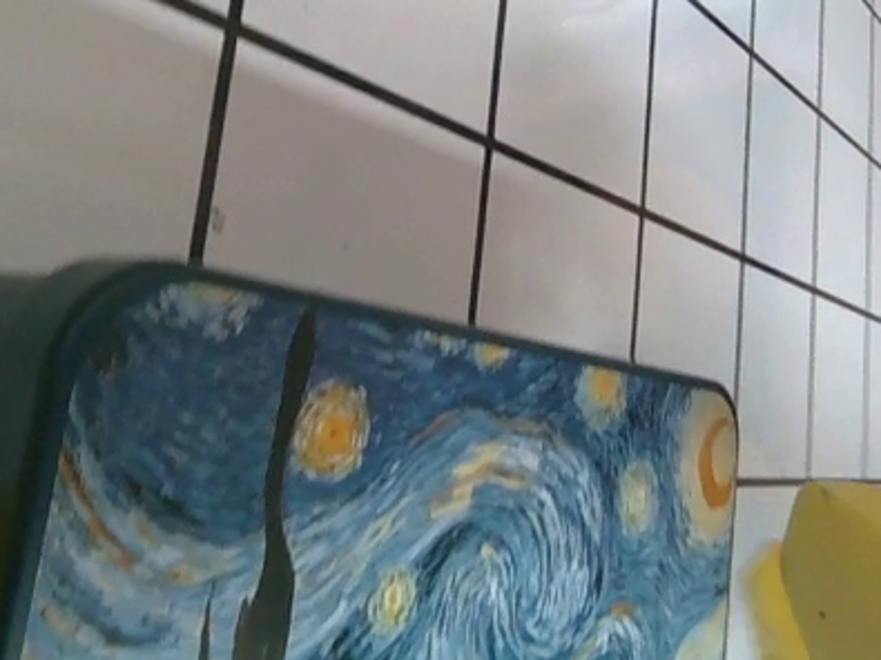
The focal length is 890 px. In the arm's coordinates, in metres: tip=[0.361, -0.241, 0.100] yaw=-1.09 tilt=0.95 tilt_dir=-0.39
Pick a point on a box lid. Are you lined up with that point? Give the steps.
Box lid: at (369, 554)
Going straight down, the gripper lands at: (256, 497)
Gap right in the image ≈ 0.019 m
Gap up in the image ≈ -0.011 m
Image right, in the arm's axes = (cos(yaw), sin(yaw)) = (cos(-1.09), sin(-1.09)) = (0.462, -0.887)
Image up, in the arm's axes = (-sin(yaw), cos(yaw)) = (0.887, 0.462)
Move = gap right × image right + gap up × image up = 0.019 × (0.462, -0.887) + (-0.011) × (0.887, 0.462) = (-0.001, -0.022) m
Target = tip + move = (0.361, -0.241) + (-0.001, -0.022) = (0.360, -0.263) m
Distance to move = √((-0.001)² + (-0.022)²) = 0.022 m
Lined up (within 0.02 m)? 0.022 ≥ 0.02, so no
